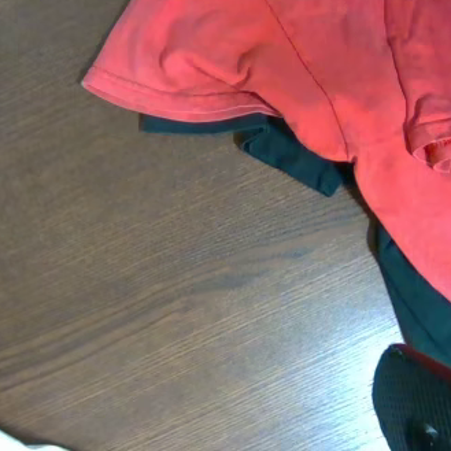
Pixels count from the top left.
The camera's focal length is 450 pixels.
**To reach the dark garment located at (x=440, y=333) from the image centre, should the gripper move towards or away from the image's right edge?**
Towards.

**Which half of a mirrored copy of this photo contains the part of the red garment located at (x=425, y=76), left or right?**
Left.

